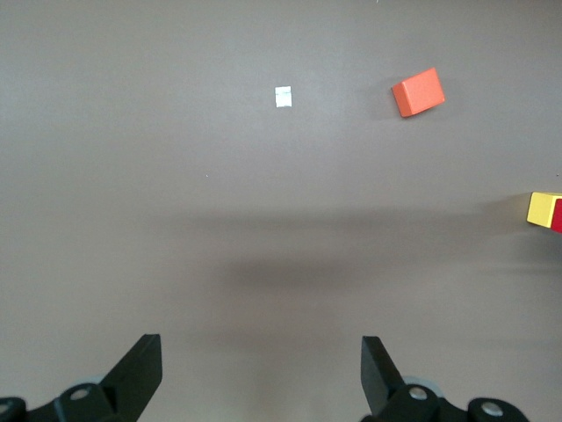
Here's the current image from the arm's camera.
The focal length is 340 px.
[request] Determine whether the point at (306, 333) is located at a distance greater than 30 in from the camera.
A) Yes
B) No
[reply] B)
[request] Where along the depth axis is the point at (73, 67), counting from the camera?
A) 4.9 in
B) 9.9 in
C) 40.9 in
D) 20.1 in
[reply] D)
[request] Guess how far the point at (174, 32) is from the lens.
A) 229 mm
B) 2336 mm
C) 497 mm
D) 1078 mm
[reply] C)
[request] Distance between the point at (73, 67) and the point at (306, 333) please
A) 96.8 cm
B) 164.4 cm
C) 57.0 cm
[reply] C)
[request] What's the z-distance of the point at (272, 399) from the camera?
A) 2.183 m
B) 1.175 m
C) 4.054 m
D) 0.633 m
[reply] D)
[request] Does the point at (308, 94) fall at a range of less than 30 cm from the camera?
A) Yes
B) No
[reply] B)
